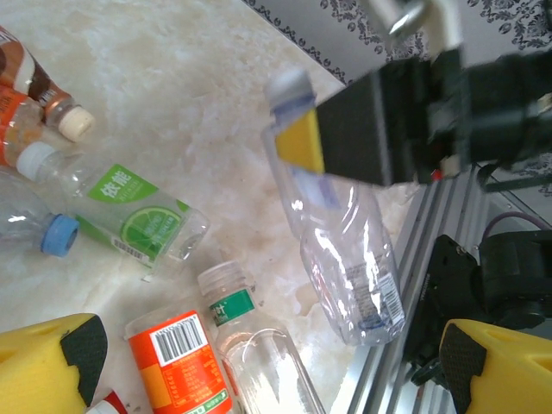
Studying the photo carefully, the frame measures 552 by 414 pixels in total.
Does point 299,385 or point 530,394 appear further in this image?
point 299,385

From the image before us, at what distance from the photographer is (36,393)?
69 mm

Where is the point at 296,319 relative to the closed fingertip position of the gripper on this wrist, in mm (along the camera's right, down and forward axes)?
(26, 78, 254)

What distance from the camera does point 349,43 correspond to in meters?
0.587

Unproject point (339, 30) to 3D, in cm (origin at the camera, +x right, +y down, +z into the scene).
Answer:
(11.9, -30.9, 58.1)

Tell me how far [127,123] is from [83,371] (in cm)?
33.2

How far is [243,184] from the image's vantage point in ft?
1.295

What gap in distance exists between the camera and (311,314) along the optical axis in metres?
0.357

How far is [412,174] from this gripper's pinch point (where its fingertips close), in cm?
11.4

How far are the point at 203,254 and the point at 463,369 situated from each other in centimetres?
27.9

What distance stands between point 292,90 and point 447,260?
364 millimetres

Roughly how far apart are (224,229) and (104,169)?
0.132 metres

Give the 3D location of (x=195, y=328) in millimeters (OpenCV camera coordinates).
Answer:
(-55, 88, 251)

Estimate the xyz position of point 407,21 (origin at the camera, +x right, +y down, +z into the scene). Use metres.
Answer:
(0.074, -0.102, 0.181)

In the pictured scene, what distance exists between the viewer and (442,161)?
170mm

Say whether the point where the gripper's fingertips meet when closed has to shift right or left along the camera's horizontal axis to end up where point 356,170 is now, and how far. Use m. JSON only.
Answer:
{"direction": "right", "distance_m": 0.043}

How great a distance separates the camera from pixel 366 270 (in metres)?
0.209

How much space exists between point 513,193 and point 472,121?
1.850 feet

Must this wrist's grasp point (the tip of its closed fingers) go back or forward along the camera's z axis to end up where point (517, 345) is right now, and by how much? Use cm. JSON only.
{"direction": "back", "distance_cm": 1.9}

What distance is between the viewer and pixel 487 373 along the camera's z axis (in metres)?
0.075

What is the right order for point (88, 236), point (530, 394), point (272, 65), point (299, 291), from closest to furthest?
point (530, 394), point (88, 236), point (299, 291), point (272, 65)

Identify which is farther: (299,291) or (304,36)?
(304,36)

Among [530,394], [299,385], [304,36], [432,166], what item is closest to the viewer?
[530,394]

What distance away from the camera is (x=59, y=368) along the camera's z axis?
0.248 ft

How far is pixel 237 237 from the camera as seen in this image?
1.188 ft

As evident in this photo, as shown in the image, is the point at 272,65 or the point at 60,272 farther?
the point at 272,65

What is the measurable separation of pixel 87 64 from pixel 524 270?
503 millimetres
